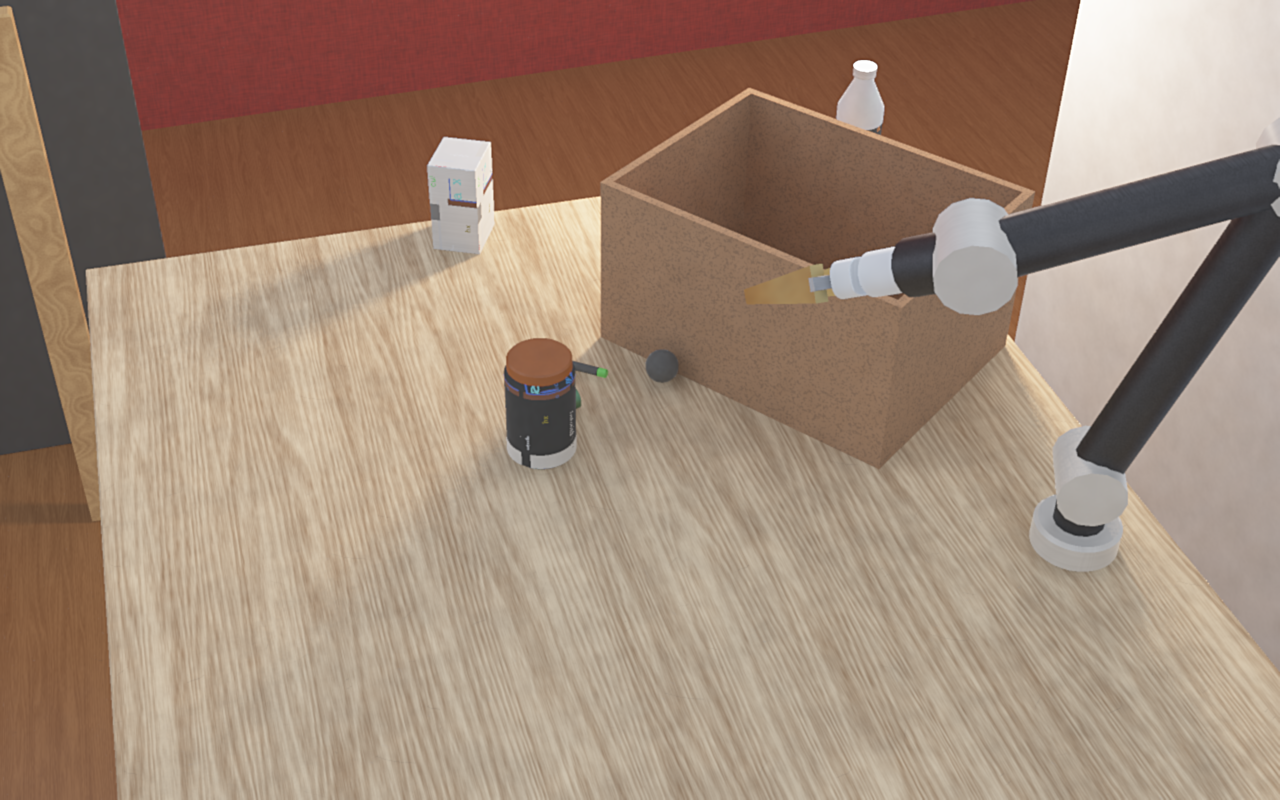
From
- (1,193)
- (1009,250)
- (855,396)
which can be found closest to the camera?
(1009,250)

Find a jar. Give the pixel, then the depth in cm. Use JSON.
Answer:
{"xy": [540, 403], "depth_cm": 174.6}

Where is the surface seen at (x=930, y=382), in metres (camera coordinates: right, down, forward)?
(0.329, -0.020, 1.843)

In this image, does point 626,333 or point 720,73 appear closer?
point 626,333

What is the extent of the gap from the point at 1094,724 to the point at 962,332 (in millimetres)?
508

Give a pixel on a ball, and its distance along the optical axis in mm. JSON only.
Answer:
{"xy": [662, 366], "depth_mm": 1912}

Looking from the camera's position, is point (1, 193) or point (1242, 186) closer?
point (1242, 186)

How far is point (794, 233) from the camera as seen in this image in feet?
6.957

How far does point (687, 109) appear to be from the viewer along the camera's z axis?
4.374 m

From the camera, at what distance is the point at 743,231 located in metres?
2.175

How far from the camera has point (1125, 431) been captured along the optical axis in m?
1.598

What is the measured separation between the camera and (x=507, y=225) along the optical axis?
86.92 inches

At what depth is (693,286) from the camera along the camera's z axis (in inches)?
73.31

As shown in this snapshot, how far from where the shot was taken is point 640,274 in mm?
1908

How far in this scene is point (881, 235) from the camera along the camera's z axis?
2.031 metres

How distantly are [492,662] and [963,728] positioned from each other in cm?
45.4

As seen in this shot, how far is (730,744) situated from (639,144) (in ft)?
9.467

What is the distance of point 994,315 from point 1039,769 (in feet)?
2.040

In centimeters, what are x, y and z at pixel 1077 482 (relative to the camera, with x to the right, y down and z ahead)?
(43.8, 8.3, 163.0)
